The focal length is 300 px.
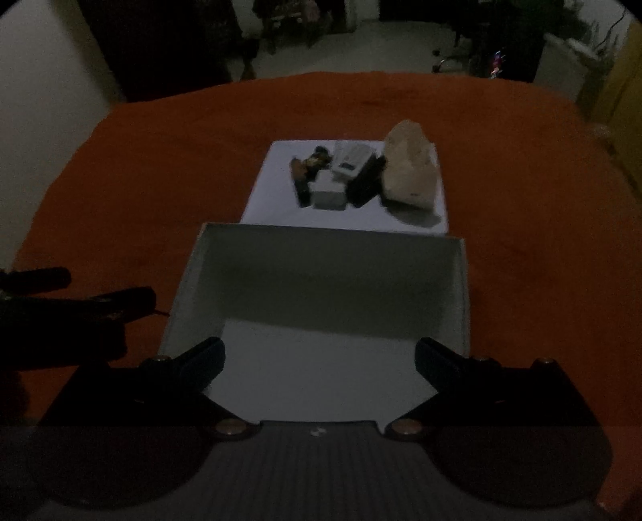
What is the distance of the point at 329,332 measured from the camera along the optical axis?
0.421 metres

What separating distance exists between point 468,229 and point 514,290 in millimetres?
134

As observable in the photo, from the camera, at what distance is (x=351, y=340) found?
41.2 centimetres

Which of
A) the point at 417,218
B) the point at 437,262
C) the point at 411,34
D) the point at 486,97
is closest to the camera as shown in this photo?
the point at 437,262

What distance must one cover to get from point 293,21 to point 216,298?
252.8cm

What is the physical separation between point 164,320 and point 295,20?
2.538 meters

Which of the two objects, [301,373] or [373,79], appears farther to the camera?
[373,79]

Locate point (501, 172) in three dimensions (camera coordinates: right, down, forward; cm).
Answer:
(36.7, -21.9, 52.7)

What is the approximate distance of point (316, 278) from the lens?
0.448 meters

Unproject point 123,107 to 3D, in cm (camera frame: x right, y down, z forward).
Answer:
(-84.8, -70.8, 89.9)

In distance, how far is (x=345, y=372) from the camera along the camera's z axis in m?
0.391

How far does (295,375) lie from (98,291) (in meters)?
0.468

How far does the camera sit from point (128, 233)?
56.4cm

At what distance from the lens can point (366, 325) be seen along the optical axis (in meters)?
0.419

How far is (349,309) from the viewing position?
433 mm

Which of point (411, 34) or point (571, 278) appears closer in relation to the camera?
point (571, 278)

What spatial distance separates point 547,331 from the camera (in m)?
0.376
